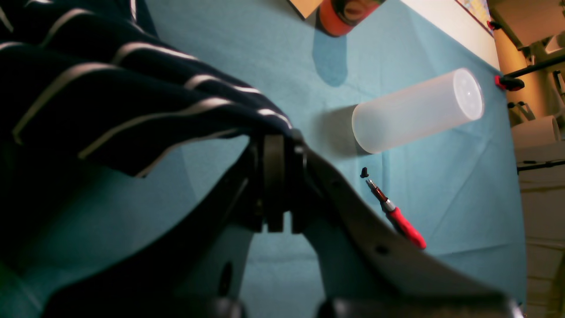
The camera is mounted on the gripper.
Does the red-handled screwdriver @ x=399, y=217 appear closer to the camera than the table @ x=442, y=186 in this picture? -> yes
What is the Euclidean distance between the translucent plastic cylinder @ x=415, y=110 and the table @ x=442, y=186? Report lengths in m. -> ~0.266 m
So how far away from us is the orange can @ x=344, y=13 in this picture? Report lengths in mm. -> Somewhere near 327 mm.
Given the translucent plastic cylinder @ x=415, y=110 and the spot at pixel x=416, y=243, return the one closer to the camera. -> That's the translucent plastic cylinder @ x=415, y=110.
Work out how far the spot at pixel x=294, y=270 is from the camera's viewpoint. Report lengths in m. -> Around 0.273 m.
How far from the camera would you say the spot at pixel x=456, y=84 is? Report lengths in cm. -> Close to 25.8 cm.
